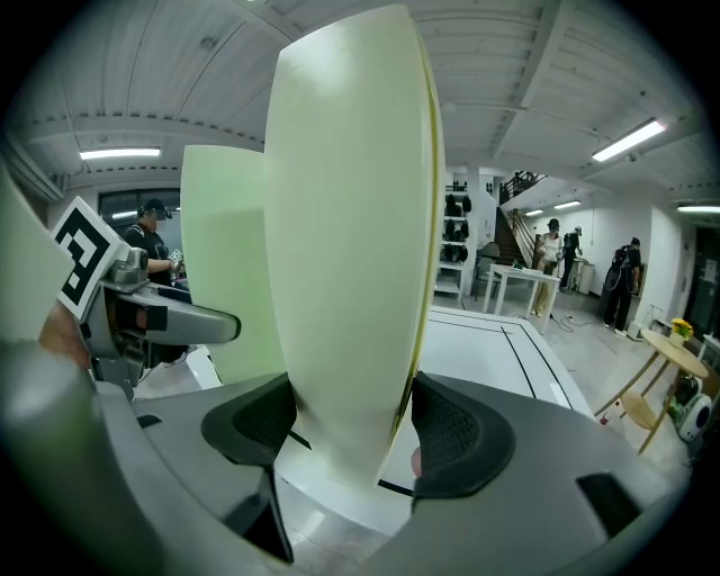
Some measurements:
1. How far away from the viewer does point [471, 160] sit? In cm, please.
239
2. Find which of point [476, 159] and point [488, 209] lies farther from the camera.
point [488, 209]
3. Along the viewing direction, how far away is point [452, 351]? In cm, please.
34
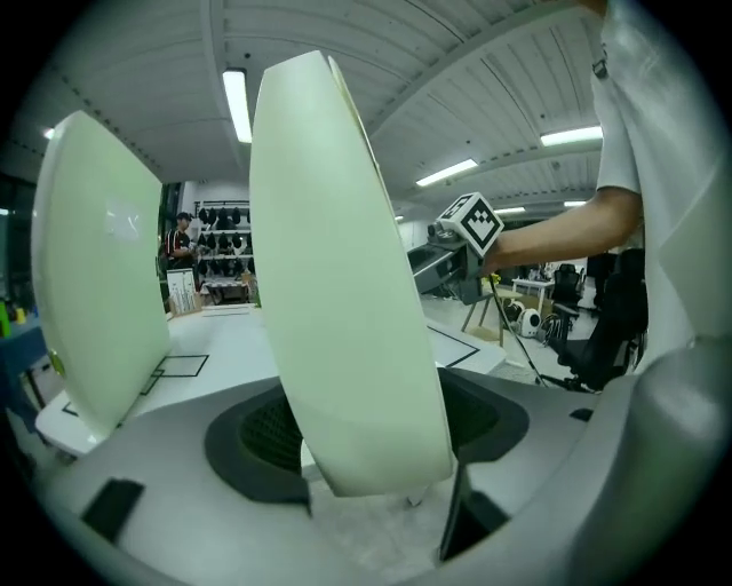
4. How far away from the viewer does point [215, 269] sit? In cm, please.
231
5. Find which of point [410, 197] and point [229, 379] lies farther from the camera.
point [410, 197]
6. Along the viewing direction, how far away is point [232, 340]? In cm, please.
30
